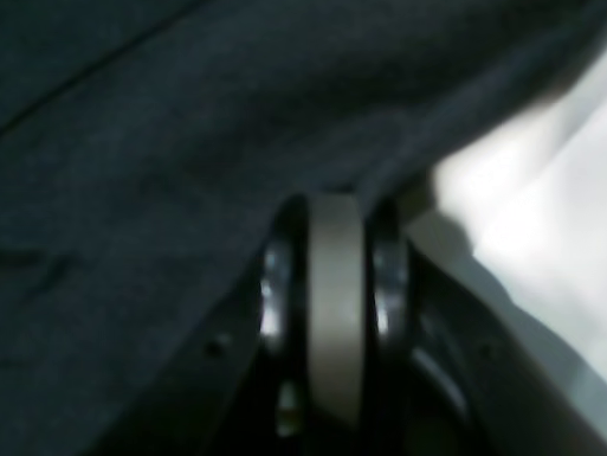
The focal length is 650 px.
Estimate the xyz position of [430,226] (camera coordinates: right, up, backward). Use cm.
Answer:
(2.1, 0.0, -10.4)

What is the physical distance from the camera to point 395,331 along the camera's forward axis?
0.286 ft

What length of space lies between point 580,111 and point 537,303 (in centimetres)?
2.9

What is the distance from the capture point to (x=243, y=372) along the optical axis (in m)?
0.08

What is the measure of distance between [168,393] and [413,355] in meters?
0.03

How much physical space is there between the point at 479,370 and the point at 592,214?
3.4cm

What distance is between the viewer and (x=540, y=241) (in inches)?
3.87

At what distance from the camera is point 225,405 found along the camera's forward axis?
2.91 inches

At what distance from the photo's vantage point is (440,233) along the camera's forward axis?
10.4cm

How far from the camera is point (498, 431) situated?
0.07 m

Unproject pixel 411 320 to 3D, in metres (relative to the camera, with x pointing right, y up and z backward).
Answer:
(0.015, -0.013, -0.088)

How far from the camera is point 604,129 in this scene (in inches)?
3.65

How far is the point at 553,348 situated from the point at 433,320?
2.5 centimetres

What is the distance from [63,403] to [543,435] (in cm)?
12.5

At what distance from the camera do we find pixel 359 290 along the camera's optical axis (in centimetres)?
9.0

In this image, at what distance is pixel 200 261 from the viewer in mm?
136

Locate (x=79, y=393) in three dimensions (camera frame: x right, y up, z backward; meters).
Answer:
(-0.053, -0.039, -0.154)
